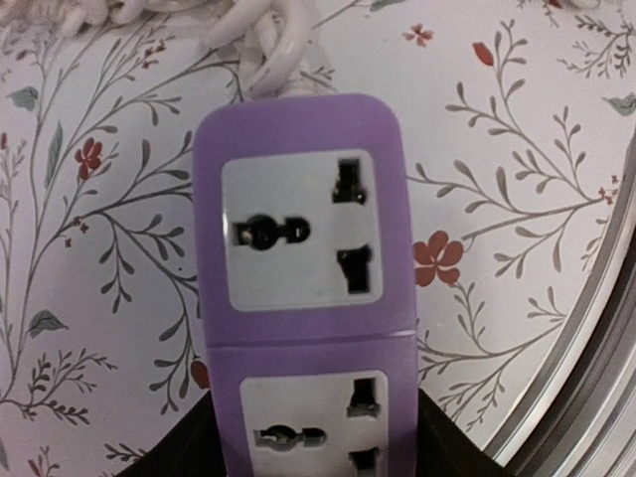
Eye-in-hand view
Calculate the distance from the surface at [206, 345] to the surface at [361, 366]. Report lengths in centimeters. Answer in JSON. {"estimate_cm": 3.4}
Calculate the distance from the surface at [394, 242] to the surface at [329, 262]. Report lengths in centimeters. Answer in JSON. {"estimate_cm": 1.4}
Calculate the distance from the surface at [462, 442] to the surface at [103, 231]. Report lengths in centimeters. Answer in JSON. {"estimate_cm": 12.9}
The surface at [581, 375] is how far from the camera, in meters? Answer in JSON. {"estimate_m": 0.105}
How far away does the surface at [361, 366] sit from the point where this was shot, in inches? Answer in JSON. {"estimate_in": 2.7}
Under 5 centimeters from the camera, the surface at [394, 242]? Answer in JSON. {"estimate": false}
